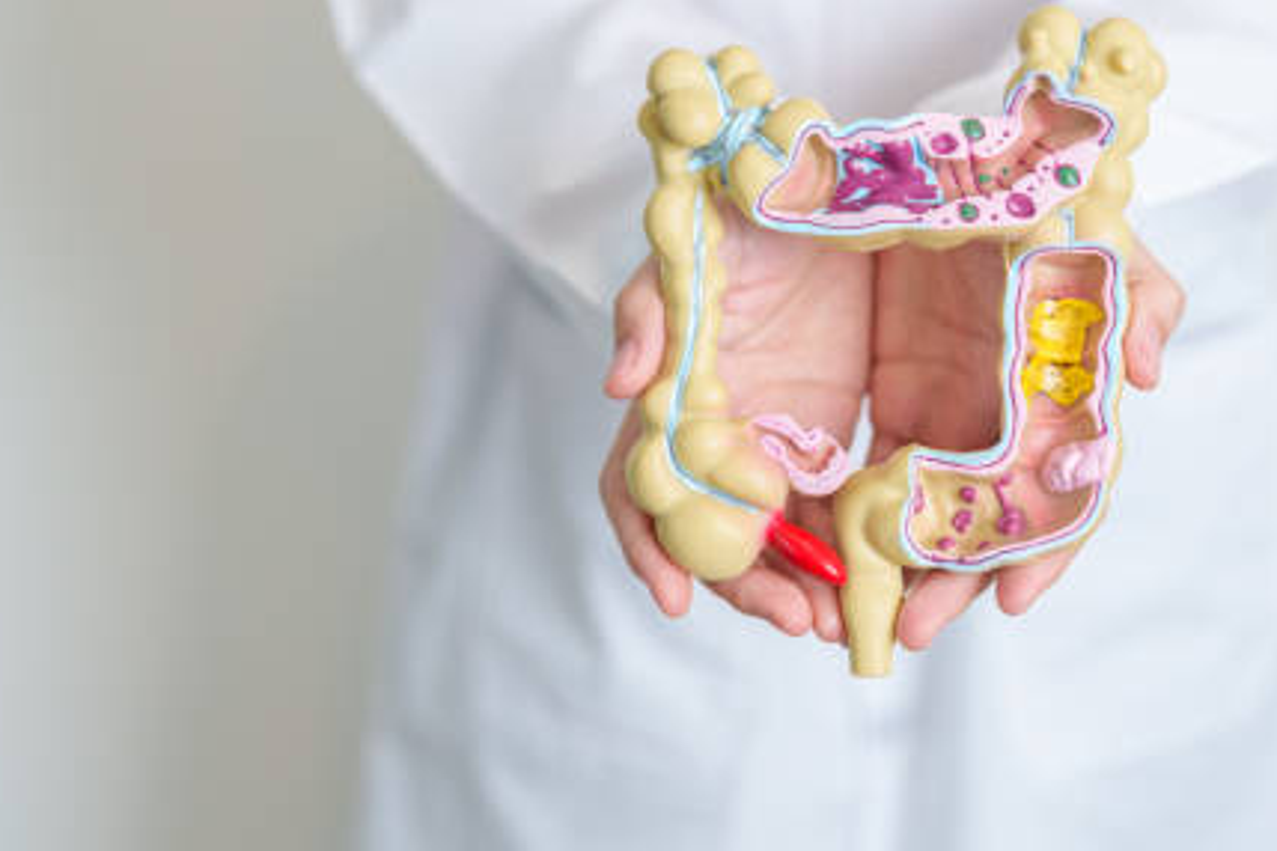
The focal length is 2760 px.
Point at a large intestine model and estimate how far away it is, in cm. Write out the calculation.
Location: (870, 209)
Opposite edges: (739, 572), (1049, 13)
Size in the image = √((1049 − 739)² + (572 − 13)²) = 639 px
Physical size ≈ 22.0 cm
Distance = focal length × physical size / size in the image = 2760 × 22.0 / 639 = 95.0 cm
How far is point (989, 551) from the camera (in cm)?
93.2
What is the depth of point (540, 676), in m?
1.231
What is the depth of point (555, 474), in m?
1.242
